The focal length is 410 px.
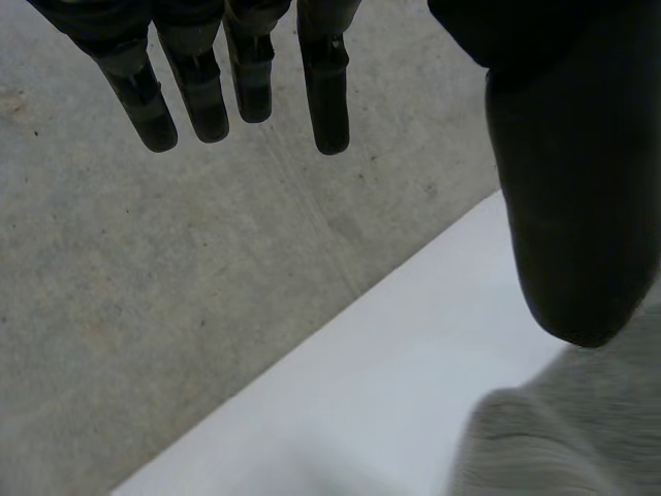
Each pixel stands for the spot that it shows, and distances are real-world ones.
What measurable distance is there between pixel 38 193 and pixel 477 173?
0.665 m

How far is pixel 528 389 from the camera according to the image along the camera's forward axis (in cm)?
26.3

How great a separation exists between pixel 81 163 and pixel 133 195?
63 millimetres

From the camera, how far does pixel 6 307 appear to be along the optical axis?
413 mm

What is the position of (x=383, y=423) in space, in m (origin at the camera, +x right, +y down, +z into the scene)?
(0.040, 0.133, 0.312)

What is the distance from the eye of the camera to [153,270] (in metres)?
0.480

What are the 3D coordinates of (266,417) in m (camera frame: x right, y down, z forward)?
(-0.066, 0.171, 0.416)

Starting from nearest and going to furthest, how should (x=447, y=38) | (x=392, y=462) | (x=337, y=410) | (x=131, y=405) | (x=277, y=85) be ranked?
(x=392, y=462), (x=337, y=410), (x=131, y=405), (x=277, y=85), (x=447, y=38)

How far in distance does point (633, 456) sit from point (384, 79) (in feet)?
1.964

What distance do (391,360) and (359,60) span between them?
0.471 metres

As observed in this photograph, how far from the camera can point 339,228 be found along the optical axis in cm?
60.1

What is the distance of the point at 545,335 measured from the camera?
30.4 cm

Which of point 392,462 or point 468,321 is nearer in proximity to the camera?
point 392,462

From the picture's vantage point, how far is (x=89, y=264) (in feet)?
1.473

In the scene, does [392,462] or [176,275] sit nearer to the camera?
[392,462]

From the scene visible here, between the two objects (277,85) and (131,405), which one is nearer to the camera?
(131,405)

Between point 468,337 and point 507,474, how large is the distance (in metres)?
0.149

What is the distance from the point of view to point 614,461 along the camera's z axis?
196 mm

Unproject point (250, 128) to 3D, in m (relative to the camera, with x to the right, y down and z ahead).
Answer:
(-0.109, -0.165, 0.544)

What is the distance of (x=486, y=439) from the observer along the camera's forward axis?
0.804ft

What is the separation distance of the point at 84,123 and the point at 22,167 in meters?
0.079

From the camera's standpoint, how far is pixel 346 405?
361mm

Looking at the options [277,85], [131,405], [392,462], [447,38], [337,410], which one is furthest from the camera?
[447,38]
